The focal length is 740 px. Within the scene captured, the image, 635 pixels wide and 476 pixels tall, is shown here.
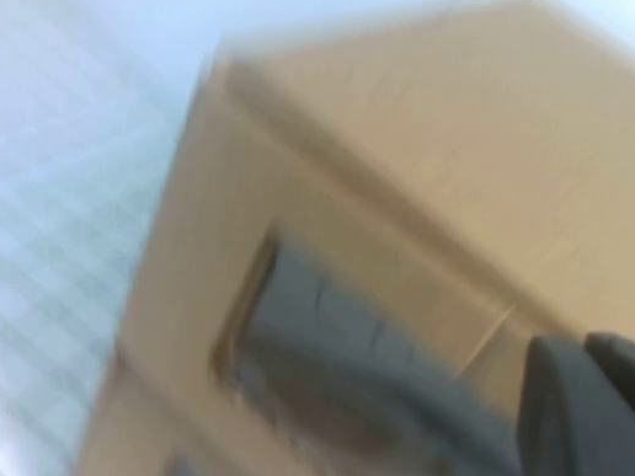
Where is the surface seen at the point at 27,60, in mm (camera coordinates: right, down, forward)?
(-323, -198, 828)

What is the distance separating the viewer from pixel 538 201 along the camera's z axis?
311 millimetres

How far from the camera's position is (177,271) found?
1.036ft

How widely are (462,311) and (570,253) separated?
63 mm

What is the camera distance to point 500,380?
24.8 centimetres

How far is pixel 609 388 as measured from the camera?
88mm

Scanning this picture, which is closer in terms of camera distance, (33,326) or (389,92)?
(389,92)

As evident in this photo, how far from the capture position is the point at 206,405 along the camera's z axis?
333 mm

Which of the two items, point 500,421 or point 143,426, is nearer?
point 500,421

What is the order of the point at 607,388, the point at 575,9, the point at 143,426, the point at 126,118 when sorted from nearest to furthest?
the point at 607,388 < the point at 143,426 < the point at 575,9 < the point at 126,118

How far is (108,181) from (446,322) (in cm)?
53.8

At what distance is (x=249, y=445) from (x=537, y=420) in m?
0.24

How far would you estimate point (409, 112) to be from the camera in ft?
1.06

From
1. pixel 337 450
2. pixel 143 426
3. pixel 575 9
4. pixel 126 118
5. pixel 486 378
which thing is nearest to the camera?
pixel 486 378

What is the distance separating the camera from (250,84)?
284 mm

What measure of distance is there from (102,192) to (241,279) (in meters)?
0.45

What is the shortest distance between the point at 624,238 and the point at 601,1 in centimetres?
26.8

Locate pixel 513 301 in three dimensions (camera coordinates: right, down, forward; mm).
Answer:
(64, 21, 246)

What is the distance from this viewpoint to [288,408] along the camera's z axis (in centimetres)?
31.3

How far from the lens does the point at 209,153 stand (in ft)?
0.94

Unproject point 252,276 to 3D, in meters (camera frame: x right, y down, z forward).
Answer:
(-0.026, 0.015, 0.296)

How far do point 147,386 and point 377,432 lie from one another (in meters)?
0.13

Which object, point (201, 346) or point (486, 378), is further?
point (201, 346)
